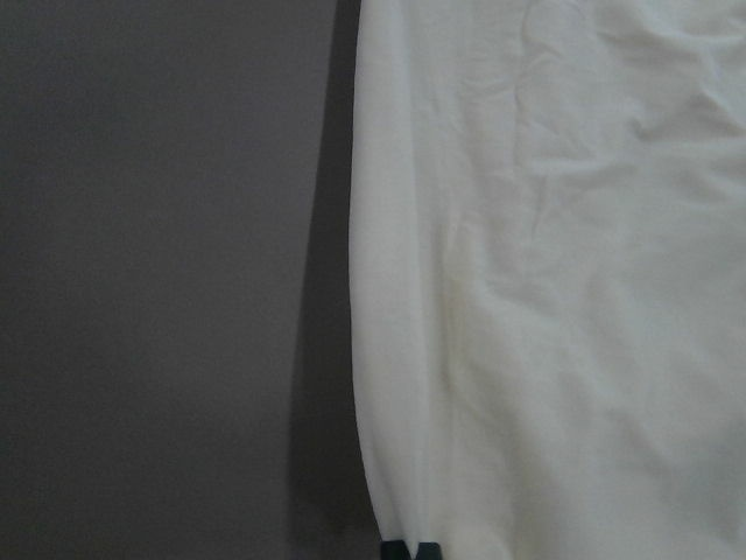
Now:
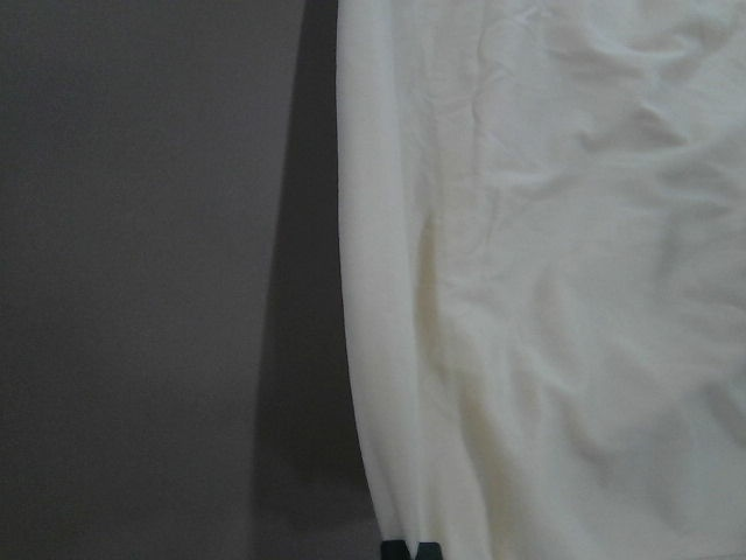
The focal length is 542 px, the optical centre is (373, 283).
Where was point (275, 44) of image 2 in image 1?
[332, 33]
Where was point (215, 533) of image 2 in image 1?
out of view
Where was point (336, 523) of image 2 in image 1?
out of view
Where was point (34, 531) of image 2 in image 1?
out of view
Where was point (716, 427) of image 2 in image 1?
out of view
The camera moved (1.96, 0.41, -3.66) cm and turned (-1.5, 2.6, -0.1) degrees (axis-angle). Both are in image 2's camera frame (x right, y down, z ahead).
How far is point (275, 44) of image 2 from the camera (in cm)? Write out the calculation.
In image 1: (332, 33)
Lens distortion: small
Without the rotation = (332, 33) rotated by (1.5, -2.6, 0.1) degrees = (307, 14)
Shift in x = 307 - 275 = 32 px
Pixels from centre = 307 - 373 = -66 px
Depth = (focal length * move right - pixels from centre * move ahead) / shift = (542 * 1.96 - (-66) * (-3.66)) / 32 = (1062.32 - 241.56) / 32 = 820.76 / 32 = 25.6 cm
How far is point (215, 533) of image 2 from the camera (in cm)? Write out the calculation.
In image 1: out of view, so can't triangulate
Depth by eye: about 20.8 cm
